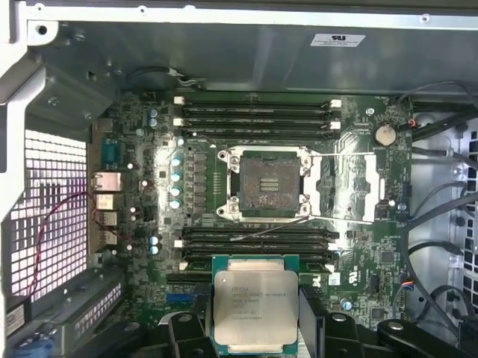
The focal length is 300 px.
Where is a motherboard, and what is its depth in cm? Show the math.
Pixel: (206, 174)
Endpoints: (96, 207), (407, 211)
Size in the image = √((407 − 96)² + (211 − 207)²) = 311 px
Real size ≈ 30.3 cm
Depth = focal length × real size / size in the image = 300 × 30.3 / 311 = 29.2 cm
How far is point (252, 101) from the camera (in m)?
0.29
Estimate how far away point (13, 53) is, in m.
0.14
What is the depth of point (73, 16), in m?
0.14
